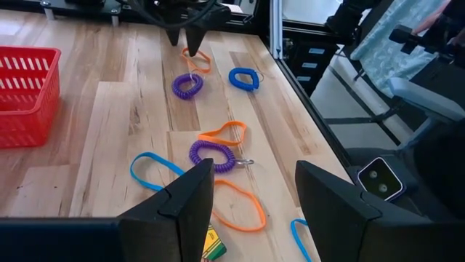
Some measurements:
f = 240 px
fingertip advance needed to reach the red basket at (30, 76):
187 mm
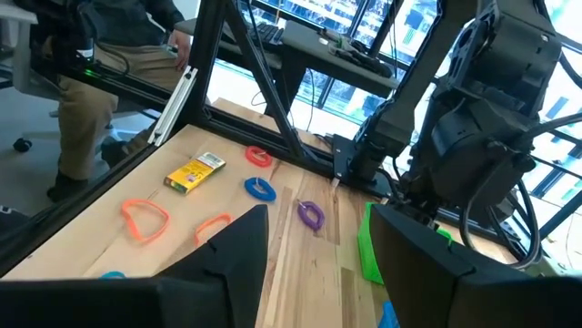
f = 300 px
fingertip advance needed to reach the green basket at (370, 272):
224 mm
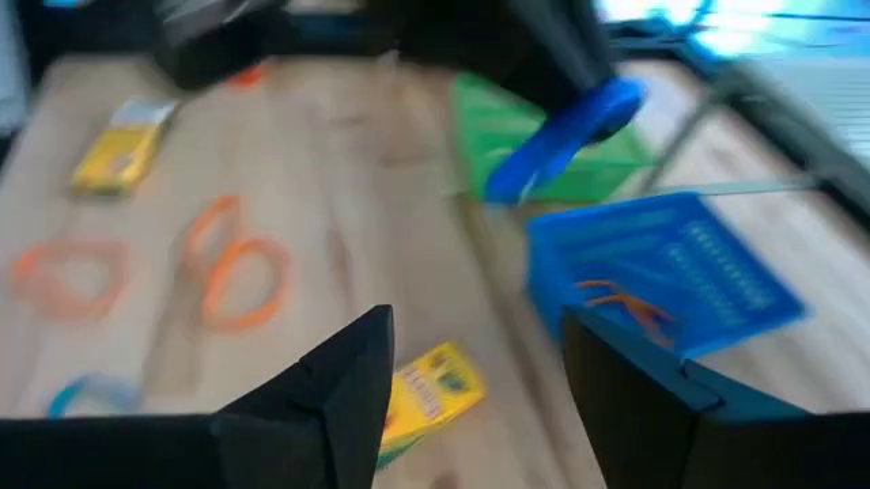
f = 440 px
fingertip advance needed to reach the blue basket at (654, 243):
236 mm
